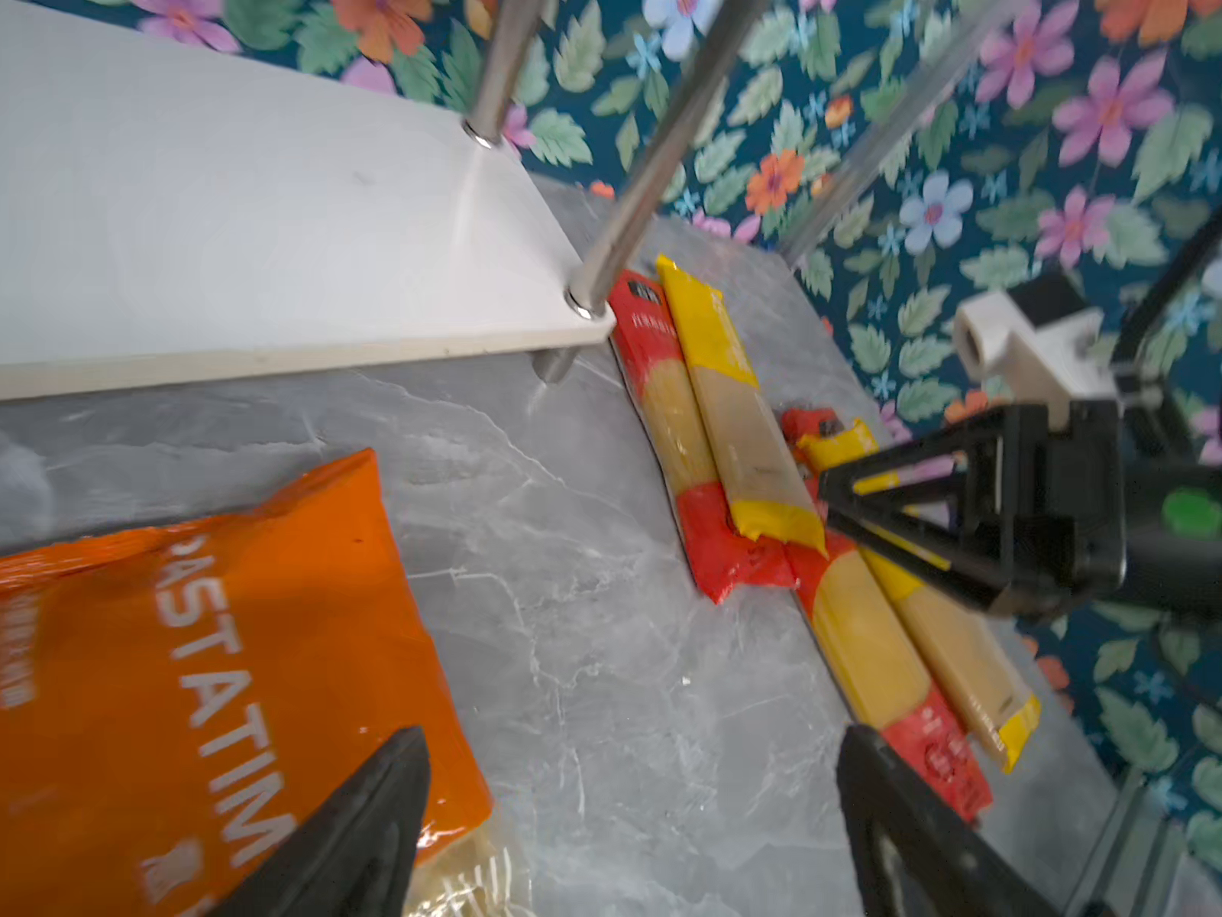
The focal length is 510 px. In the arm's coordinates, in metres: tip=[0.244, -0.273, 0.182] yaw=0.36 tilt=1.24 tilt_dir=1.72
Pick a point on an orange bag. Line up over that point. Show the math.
Orange bag: pixel (177, 676)
Where the gripper would land: (442, 848)
Gap right in the picture ≈ -0.092 m
Gap up in the picture ≈ 0.036 m
Picture right, in the arm's axes = (cos(yaw), sin(yaw)) = (cos(0.36), sin(0.36)) = (0.936, 0.352)
Picture up, in the arm's axes = (-sin(yaw), cos(yaw)) = (-0.352, 0.936)
Move = gap right · picture right + gap up · picture up = -0.092 · (0.936, 0.352) + 0.036 · (-0.352, 0.936) = (-0.099, 0.001) m
New position = tip + move = (0.244, -0.273) + (-0.099, 0.001) = (0.145, -0.272) m
Length of the move = √((-0.099)² + 0.001²) = 0.099 m
Already lined up (within 0.02 m)? 0.099 ≥ 0.02, so no
